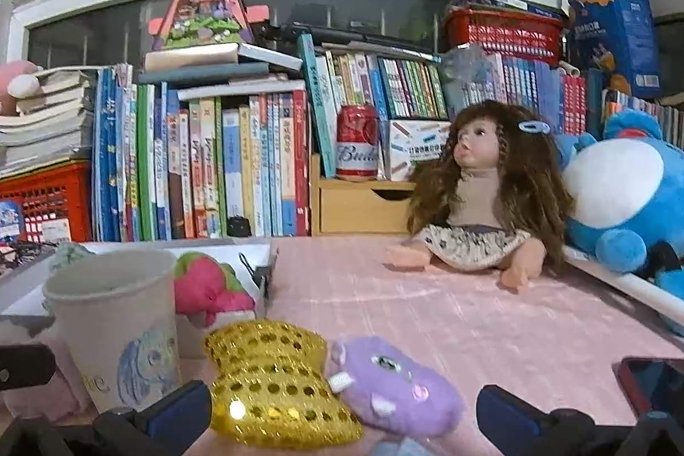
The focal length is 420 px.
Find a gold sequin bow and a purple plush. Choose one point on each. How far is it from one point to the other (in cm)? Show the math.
Gold sequin bow: pixel (274, 387), depth ~ 20.1 cm
Purple plush: pixel (398, 387), depth ~ 19.6 cm
Difference across the image ~ 6.0 cm
Depth difference = 20.1 - 19.6 = 0.5 cm
Distance = sqrt(difference across the image**2 + depth difference**2) = sqrt(6.0**2 + 0.5**2) = 6.0 cm
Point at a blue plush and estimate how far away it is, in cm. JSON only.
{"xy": [640, 201], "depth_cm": 33.9}
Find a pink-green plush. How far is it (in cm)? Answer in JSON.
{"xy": [210, 285], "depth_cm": 28.0}
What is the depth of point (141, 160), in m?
0.592
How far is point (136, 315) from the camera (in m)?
0.179
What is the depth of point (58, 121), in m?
0.505
